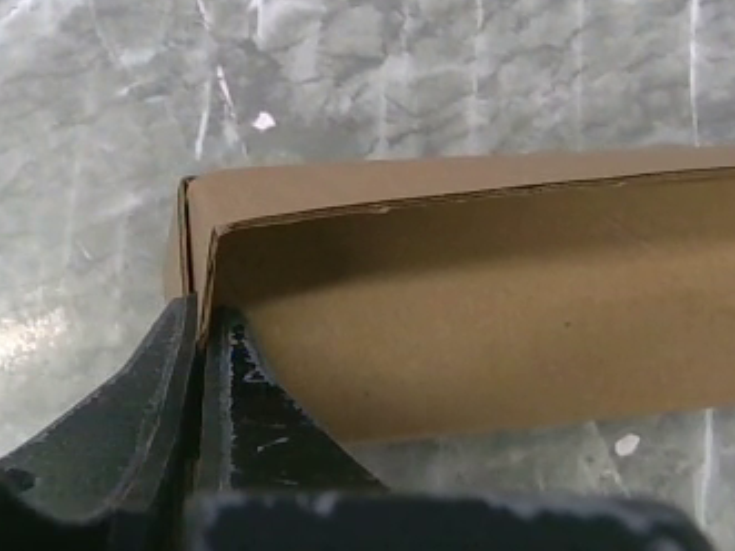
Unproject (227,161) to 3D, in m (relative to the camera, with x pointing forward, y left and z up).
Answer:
(0.253, 0.041, 0.034)

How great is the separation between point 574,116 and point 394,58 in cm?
6.0

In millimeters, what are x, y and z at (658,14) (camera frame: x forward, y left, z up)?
(297, -95, 87)

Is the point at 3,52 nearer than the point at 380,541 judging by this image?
No

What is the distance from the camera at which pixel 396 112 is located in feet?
0.881

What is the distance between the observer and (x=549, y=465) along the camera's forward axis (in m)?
0.262

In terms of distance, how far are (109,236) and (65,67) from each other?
0.174 ft

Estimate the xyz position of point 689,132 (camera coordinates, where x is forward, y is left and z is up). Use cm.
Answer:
(29.2, -10.2, 4.6)

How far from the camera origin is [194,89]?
25.4 cm

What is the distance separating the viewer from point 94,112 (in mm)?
245

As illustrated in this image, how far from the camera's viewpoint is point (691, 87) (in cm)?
29.5

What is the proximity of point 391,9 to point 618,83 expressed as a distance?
0.253 ft

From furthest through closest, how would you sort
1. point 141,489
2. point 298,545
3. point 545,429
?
point 545,429
point 141,489
point 298,545

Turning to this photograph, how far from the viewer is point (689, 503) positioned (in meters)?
0.271

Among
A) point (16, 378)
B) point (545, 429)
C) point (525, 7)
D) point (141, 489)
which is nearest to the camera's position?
point (141, 489)

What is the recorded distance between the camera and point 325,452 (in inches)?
3.41

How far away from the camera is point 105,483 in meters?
0.075

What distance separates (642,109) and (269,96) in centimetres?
12.1

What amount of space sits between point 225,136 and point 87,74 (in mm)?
45

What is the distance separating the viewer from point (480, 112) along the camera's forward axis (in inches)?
10.84
